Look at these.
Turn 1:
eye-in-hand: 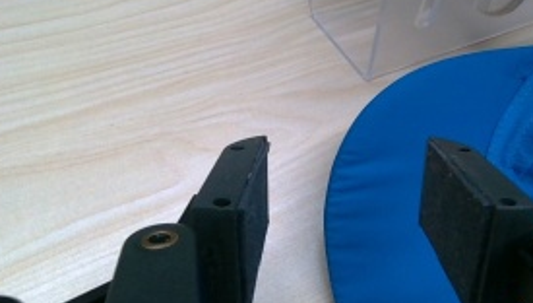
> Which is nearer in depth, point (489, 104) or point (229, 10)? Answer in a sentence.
Comparing point (489, 104) with point (229, 10), the nearer to the camera is point (489, 104).
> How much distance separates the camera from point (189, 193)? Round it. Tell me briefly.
The camera sees point (189, 193) at a depth of 18 centimetres.
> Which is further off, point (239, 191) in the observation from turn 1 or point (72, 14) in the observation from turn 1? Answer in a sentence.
Between point (239, 191) in the observation from turn 1 and point (72, 14) in the observation from turn 1, the object deeper in the scene is point (72, 14) in the observation from turn 1.
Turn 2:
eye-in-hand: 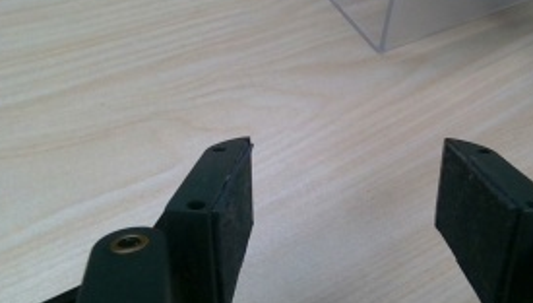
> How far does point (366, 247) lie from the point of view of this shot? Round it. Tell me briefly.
Point (366, 247) has a depth from the camera of 15 centimetres.
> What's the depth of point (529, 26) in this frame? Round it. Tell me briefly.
Point (529, 26) appears at a camera distance of 22 centimetres.
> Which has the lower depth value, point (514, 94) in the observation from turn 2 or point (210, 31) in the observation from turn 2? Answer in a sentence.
Comparing point (514, 94) in the observation from turn 2 and point (210, 31) in the observation from turn 2, the smaller distance from the camera belongs to point (514, 94) in the observation from turn 2.
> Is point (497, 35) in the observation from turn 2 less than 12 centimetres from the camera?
no
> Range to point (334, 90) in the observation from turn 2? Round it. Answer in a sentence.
From the lens, point (334, 90) in the observation from turn 2 is about 19 centimetres away.
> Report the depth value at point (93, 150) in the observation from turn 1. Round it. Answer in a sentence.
The camera is separated from point (93, 150) in the observation from turn 1 by 20 centimetres.
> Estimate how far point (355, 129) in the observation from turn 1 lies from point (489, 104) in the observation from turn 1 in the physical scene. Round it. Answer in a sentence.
A straight line from point (489, 104) in the observation from turn 1 to point (355, 129) in the observation from turn 1 would be 6 centimetres long.
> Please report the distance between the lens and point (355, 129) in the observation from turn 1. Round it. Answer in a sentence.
Relative to the camera, point (355, 129) in the observation from turn 1 sits at a depth of 16 centimetres.
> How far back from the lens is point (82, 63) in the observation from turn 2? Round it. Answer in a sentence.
The picture puts point (82, 63) in the observation from turn 2 at a depth of 21 centimetres.
